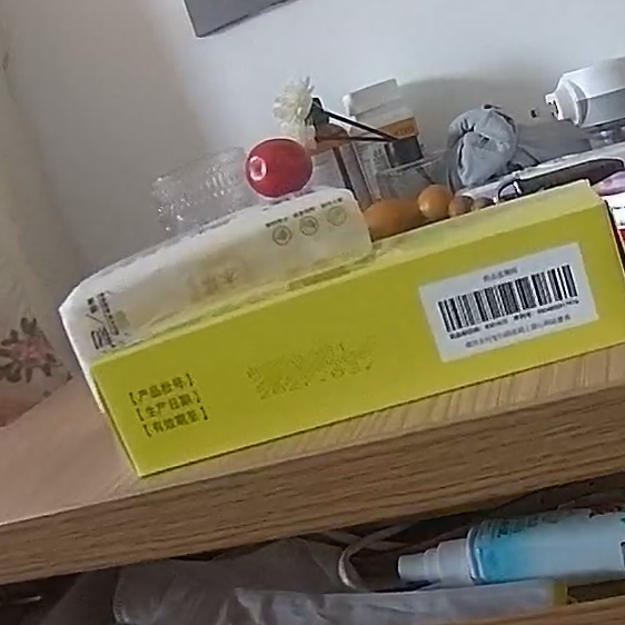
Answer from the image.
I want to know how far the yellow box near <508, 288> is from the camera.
0.221m
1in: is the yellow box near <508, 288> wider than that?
yep
